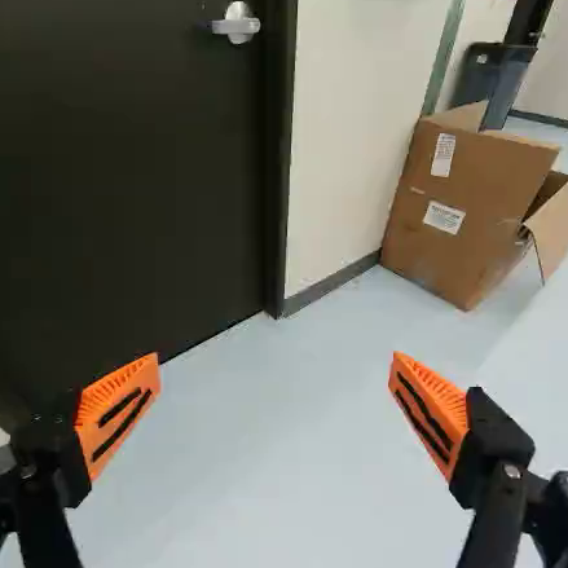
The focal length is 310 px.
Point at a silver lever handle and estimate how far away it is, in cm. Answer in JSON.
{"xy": [240, 25], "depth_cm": 65.5}
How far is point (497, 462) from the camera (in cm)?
10.7
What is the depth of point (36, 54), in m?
0.543
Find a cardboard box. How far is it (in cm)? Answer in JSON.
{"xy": [481, 194], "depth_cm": 109.9}
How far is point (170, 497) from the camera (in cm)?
77.9
